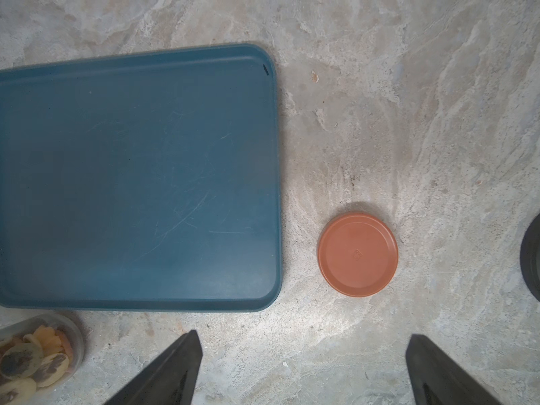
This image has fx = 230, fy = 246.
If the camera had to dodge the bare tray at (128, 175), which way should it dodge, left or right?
right
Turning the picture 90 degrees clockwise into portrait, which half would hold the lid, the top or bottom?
bottom
